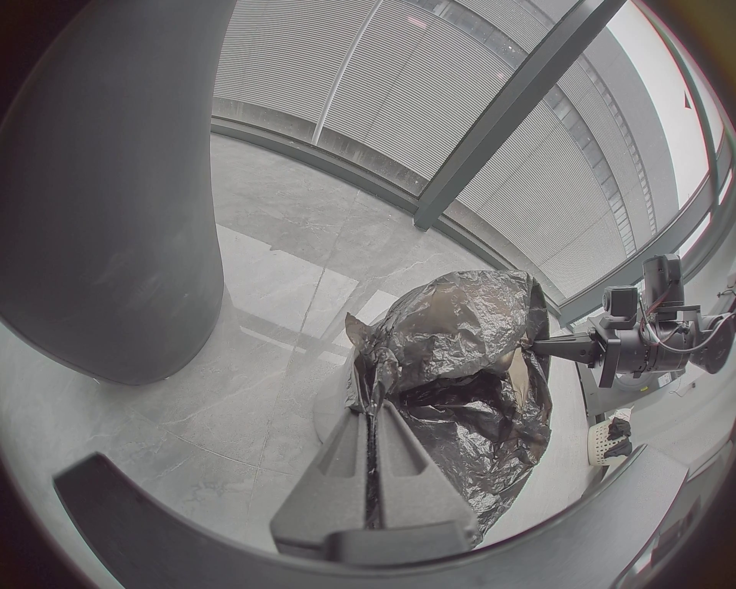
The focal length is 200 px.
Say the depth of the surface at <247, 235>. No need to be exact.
43 cm or so.

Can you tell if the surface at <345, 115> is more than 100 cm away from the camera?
No.

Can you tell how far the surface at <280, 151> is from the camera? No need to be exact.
It's 68 cm away.

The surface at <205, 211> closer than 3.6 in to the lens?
No.

